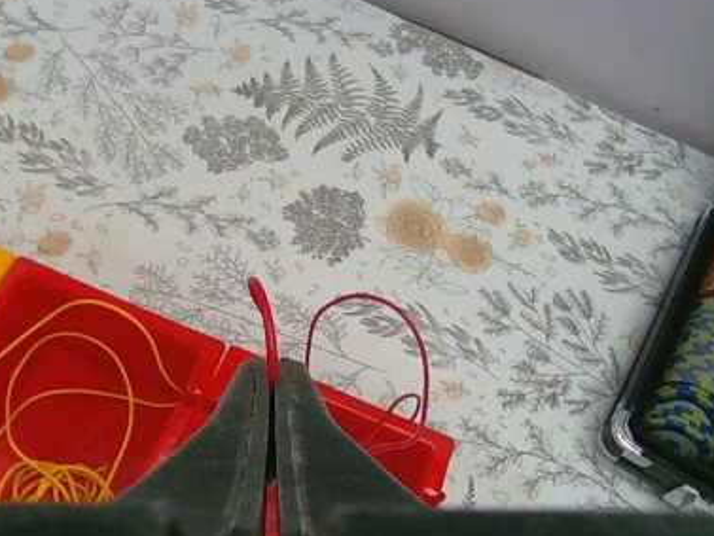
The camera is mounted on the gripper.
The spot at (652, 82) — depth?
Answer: 571mm
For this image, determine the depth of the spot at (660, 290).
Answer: 521mm
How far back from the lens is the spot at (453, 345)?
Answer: 475mm
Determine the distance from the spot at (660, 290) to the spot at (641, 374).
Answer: 93mm
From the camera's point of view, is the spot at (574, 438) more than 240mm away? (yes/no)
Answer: yes
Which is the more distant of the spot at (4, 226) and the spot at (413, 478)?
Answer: the spot at (4, 226)
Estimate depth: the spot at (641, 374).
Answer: 451mm
